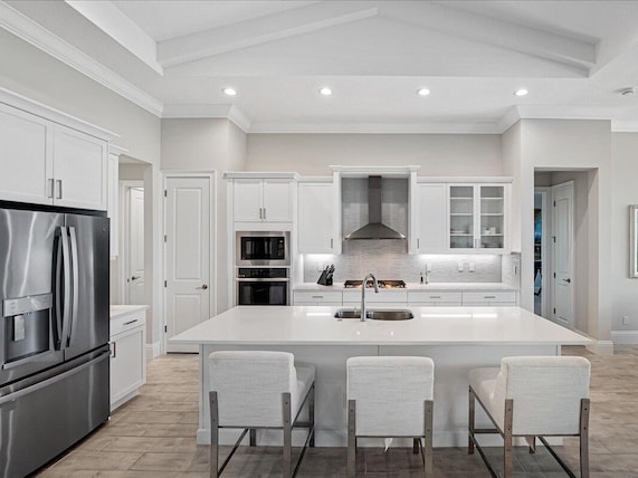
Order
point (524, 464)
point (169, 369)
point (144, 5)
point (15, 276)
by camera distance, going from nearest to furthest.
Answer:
point (15, 276), point (524, 464), point (144, 5), point (169, 369)

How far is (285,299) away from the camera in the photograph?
549 centimetres

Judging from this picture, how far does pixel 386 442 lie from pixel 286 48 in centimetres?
348

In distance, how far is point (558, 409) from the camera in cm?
244

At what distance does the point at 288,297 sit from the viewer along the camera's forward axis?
18.1 ft

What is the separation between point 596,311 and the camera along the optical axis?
583 cm

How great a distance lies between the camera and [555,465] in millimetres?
2886

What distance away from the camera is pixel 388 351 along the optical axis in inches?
120

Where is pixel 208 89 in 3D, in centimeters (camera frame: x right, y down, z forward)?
(-116, -157, 480)

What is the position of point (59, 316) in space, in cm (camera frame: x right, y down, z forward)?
(-159, 48, 277)

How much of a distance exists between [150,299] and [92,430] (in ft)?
7.41

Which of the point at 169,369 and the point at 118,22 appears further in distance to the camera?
the point at 169,369

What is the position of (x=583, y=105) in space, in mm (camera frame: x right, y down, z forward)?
(3070, -1549, 5421)

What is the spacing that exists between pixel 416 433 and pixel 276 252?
3357 mm

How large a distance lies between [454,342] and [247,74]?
10.2ft

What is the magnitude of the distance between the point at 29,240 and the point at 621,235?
6864 millimetres

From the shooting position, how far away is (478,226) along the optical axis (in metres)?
5.94

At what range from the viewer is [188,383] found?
177 inches

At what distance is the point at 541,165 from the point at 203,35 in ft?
13.7

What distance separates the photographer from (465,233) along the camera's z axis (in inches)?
235

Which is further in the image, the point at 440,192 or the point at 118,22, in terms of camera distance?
the point at 440,192

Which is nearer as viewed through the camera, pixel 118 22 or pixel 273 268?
pixel 118 22

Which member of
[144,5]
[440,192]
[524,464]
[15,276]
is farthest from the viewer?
[440,192]
